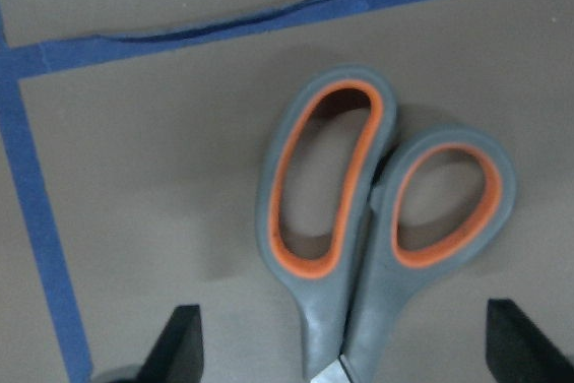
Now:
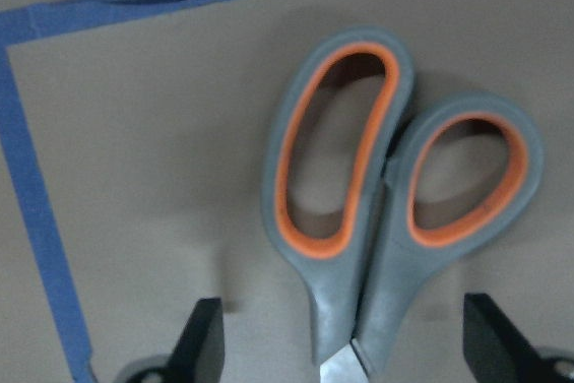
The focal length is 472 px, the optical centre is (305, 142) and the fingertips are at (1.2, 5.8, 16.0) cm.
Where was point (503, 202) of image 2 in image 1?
[479, 226]
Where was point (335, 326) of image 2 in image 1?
[324, 342]
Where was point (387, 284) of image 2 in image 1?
[373, 303]
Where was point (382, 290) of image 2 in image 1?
[368, 308]
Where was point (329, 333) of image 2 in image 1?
[319, 349]
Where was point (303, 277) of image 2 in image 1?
[294, 297]
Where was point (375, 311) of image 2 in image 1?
[362, 328]
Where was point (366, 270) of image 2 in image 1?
[353, 290]
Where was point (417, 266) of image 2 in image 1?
[401, 286]
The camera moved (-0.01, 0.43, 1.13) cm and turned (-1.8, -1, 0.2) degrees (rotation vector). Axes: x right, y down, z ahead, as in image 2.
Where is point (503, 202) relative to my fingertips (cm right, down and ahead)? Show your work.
Match in image 1: (479, 226)
Lens distortion: small
With the camera's turn undone = (479, 226) rotated by (1.8, 1, -0.2) degrees = (488, 211)
Disparity in x = 488 - 503 = -15 px
Pixels from centre = 488 - 305 = 183 px
Depth = (focal length * move right - pixels from centre * move ahead) / disparity = (472 * (-0.01) - 183 * 1.13) / (-15) = (-4.72 - 206.79) / (-15) = -211.51 / (-15) = 14.1 cm
Right of the camera = (x - centre x) * depth / focal length = (503 - 305) * 14.1 / 472 = 5.9 cm
Down from the camera = (y - centre y) * depth / focal length = (202 - 142) * 14.1 / 472 = 1.8 cm
From the fingertips = (right, down, depth) - fingertips = (5.9, 1.8, 14.1) - (1.2, 5.8, 16.0) = (4.7, -4.0, -1.9) cm
Would the fingertips close on that exact spot? no
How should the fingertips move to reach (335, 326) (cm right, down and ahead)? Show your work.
Match in image 1: (324, 342)
Lens distortion: small
With the camera's turn undone = (324, 342) rotated by (1.8, 1, -0.2) degrees = (333, 325)
Disparity in x = 333 - 335 = -2 px, too small to triangulate
Depth ≈ 14.5 cm
Right of the camera = (x - centre x) * depth / focal length = (335 - 305) * 14.5 / 472 = 0.9 cm
Down from the camera = (y - centre y) * depth / focal length = (326 - 142) * 14.5 / 472 = 5.7 cm
From the fingertips = (right, down, depth) - fingertips = (0.9, 5.7, 14.5) - (1.2, 5.8, 16.0) = (-0.3, -0.1, -1.5) cm
Would the fingertips close on that exact spot? yes
